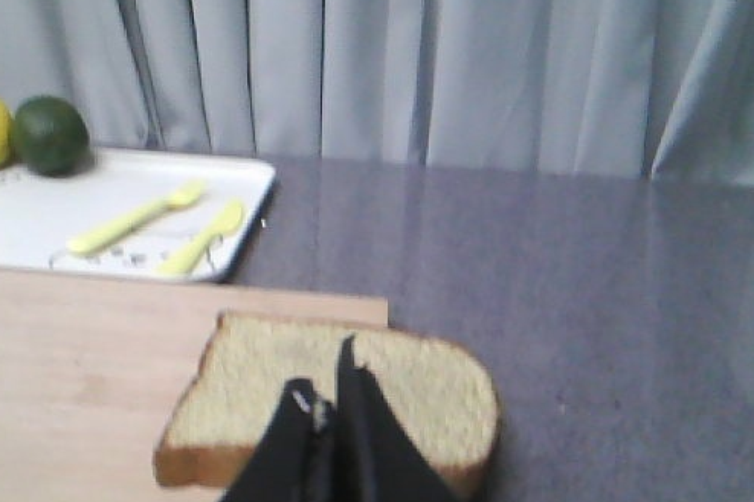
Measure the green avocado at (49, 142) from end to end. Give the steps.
Physical size ≈ 7.2 cm
Edge pixels: (49, 96), (49, 174)
Apparent size = 174 − 96 = 78 px
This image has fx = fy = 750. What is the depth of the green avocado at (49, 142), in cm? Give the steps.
Depth = focal length × physical size / apparent size = 750 × 7.2 / 78 = 69.2 cm
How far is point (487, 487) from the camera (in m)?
0.34
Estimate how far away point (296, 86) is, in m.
0.78
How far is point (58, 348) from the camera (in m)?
0.40
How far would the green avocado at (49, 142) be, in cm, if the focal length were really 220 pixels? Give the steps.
Depth = focal length × physical size / apparent size = 220 × 7.2 / 78 = 20.3 cm
